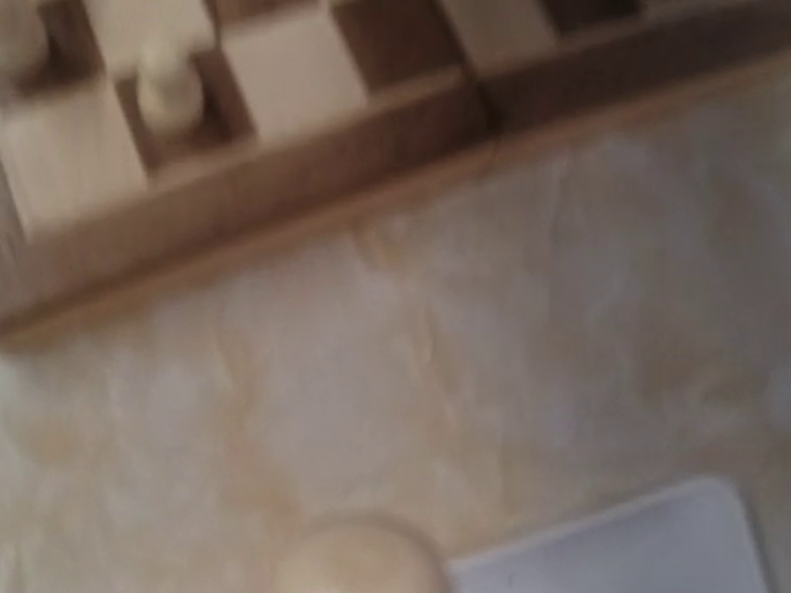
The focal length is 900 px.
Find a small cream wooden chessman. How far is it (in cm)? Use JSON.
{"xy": [168, 85], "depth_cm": 20.3}
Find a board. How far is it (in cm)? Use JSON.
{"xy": [384, 53], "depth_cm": 23.1}
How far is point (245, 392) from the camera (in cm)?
23.6
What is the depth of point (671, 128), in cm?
26.4
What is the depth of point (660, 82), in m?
0.239
